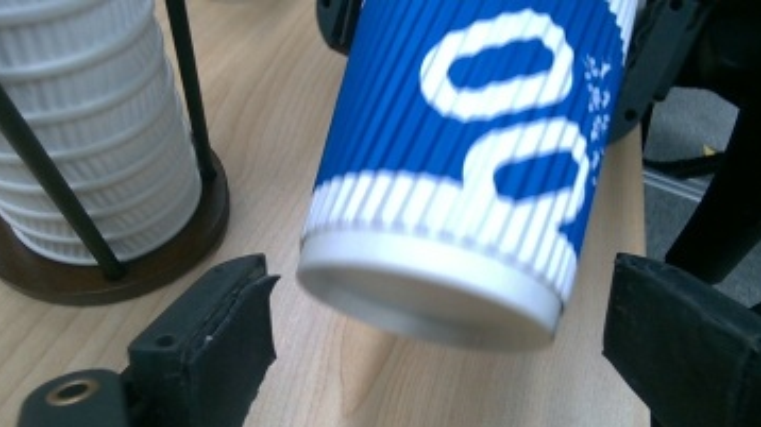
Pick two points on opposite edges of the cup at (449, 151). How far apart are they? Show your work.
Actual size ≈ 5.5 cm
Opposite edges: (332, 124), (593, 185)
Apparent size = √((593 − 332)² + (185 − 124)²) = 268 px
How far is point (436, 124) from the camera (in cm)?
8.5
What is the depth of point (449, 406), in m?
0.19
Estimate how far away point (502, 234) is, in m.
0.08
